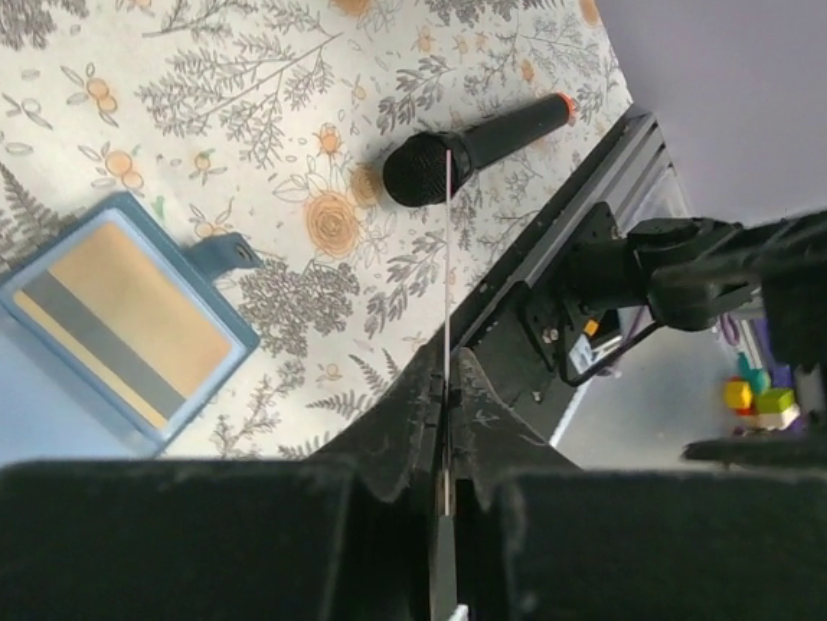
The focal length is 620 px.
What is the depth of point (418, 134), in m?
0.417
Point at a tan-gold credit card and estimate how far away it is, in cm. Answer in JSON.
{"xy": [105, 303], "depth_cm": 27.6}
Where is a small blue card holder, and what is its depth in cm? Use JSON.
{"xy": [71, 369], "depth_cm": 26.2}
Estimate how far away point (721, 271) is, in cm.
21.4
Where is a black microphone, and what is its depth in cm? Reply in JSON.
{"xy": [414, 167], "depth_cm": 39.9}
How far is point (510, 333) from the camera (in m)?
0.505
